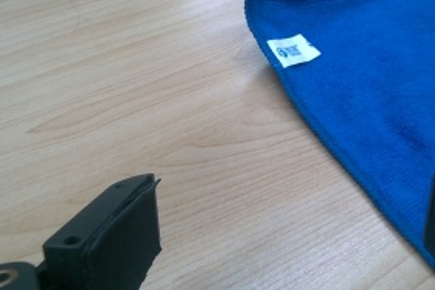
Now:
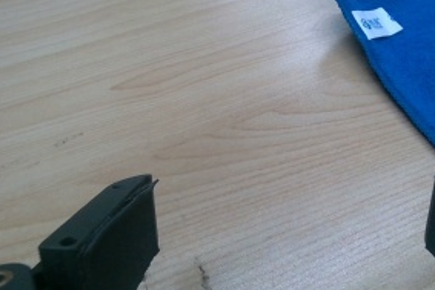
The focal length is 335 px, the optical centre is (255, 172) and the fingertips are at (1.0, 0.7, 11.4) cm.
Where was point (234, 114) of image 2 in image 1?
[152, 150]
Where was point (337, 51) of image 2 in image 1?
[257, 79]
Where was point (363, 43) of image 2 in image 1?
[279, 72]
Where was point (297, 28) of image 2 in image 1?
[220, 58]
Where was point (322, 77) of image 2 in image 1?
[241, 107]
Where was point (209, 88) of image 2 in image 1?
[129, 125]
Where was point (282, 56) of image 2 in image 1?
[203, 87]
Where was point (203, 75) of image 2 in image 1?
[124, 113]
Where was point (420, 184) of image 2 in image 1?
[332, 210]
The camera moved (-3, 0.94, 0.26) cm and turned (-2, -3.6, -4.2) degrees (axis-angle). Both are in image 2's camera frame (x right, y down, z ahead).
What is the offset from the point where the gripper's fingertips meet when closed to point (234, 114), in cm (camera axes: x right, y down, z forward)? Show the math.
In image 1: (152, 150)
Lens distortion: small
Corrected for the turn = (152, 150) rotated by (2, 3.6, 4.2) degrees = (177, 132)
Shift in x = 177 − 234 = -57 px
Pixels from centre = 177 − 255 = -78 px
Depth = (focal length × move right − pixels from centre × move ahead) / shift = (335 × (-3) − (-78) × 0.26) / (-57) = (-1005 − (-20.28)) / (-57) = -984.72 / (-57) = 17.3 cm
Right of the camera = (x − centre x) × depth / focal length = (234 − 255) × 17.3 / 335 = -1.1 cm
Down from the camera = (y − centre y) × depth / focal length = (114 − 172) × 17.3 / 335 = -3.0 cm
Offset = (right, down, depth) − fingertips = (-1.1, -3.0, 17.3) − (1.0, 0.7, 11.4) = (-2.1, -3.7, 5.9) cm
Is that point where the fingertips would close? no
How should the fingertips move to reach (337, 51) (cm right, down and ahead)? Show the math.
In image 1: (257, 79)
Lens distortion: small
Corrected for the turn = (257, 79) rotated by (2, 3.6, 4.2) degrees = (286, 67)
Shift in x = 286 − 337 = -51 px
Pixels from centre = 286 − 255 = 31 px
Depth = (focal length × move right − pixels from centre × move ahead) / shift = (335 × (-3) − 31 × 0.26) / (-51) = (-1005 − 8.06) / (-51) = -1013.06 / (-51) = 19.9 cm
Right of the camera = (x − centre x) × depth / focal length = (337 − 255) × 19.9 / 335 = 4.9 cm
Down from the camera = (y − centre y) × depth / focal length = (51 − 172) × 19.9 / 335 = -7.2 cm
Offset = (right, down, depth) − fingertips = (4.9, -7.2, 19.9) − (1.0, 0.7, 11.4) = (3.9, -7.9, 8.5) cm
Is that point where the fingertips would close? no
